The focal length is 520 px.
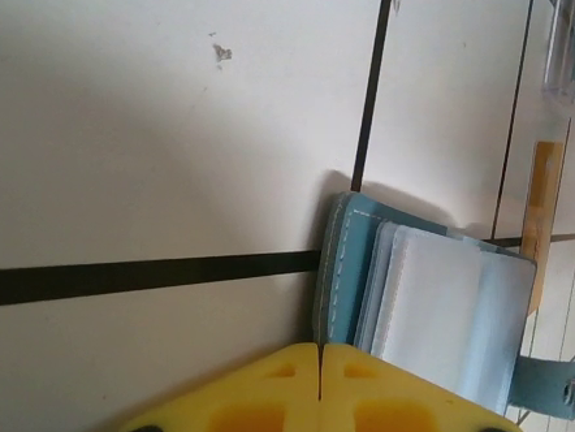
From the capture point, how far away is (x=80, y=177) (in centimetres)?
6.0

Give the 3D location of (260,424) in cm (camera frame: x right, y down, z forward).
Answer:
(-0.4, 3.0, 7.5)

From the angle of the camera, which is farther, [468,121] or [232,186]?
[468,121]

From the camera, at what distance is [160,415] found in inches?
2.77

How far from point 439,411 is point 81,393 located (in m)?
0.05

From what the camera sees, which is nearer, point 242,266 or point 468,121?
point 242,266

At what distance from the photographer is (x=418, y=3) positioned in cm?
11.3

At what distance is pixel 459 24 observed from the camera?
0.13 meters

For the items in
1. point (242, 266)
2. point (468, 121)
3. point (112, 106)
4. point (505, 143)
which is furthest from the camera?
point (505, 143)

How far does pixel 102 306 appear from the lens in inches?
2.60

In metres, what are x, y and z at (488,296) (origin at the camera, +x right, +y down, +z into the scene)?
(0.063, 0.025, 0.161)

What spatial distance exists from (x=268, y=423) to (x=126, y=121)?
46mm

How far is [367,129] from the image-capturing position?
106 millimetres

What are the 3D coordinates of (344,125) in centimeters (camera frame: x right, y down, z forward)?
(1.1, -1.8, 9.9)

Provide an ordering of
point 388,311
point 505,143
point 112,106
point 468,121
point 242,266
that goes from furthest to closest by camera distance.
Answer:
1. point 505,143
2. point 468,121
3. point 388,311
4. point 242,266
5. point 112,106

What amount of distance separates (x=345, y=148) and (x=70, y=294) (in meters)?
0.06

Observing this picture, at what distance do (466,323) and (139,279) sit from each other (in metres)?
0.11

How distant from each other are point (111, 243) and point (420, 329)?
0.08 meters

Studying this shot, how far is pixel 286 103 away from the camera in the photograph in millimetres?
85

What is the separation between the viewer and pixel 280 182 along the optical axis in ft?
0.29

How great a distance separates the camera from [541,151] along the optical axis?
21.8 centimetres

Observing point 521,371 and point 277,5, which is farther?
point 521,371
